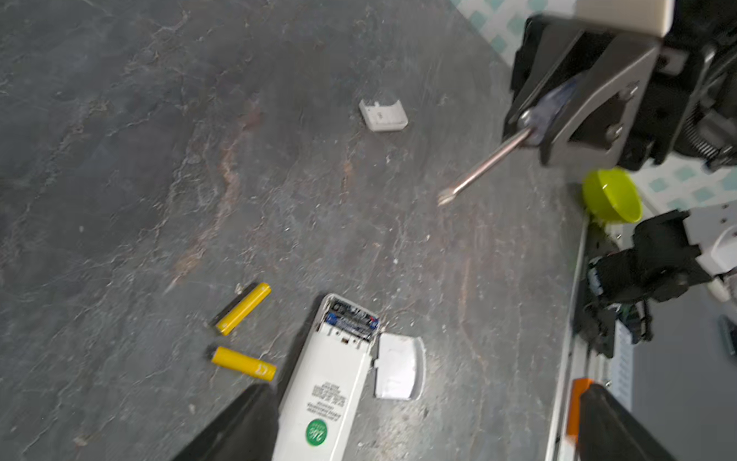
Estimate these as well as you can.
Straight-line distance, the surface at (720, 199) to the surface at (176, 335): 0.890 m.
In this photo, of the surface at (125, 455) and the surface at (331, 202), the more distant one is the surface at (331, 202).
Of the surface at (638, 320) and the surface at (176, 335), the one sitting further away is the surface at (638, 320).
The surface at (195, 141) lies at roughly 0.333 m from the camera.
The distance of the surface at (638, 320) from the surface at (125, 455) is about 0.604 m.
